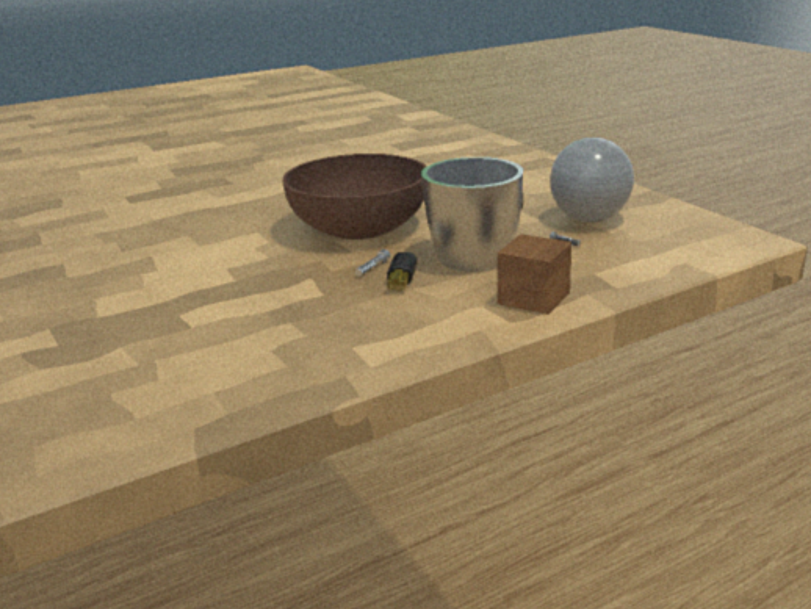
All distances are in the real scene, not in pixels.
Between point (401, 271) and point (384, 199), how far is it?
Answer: 7.5 centimeters.
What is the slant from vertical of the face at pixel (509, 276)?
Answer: 0 degrees.
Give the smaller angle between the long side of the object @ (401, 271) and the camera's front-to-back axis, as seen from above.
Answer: 9 degrees.
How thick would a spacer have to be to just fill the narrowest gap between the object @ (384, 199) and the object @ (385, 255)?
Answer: 2.4 centimeters.
